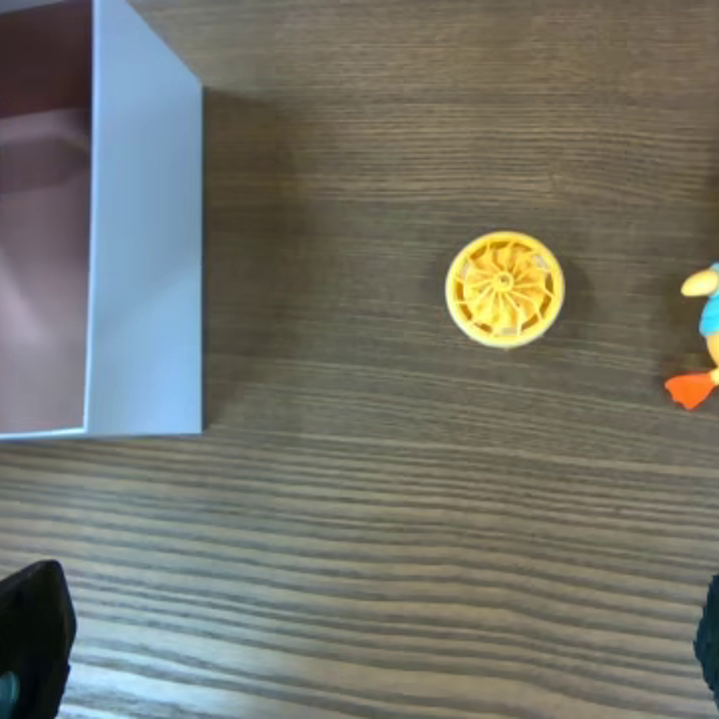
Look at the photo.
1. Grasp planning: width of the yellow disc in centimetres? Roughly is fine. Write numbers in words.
Five centimetres.
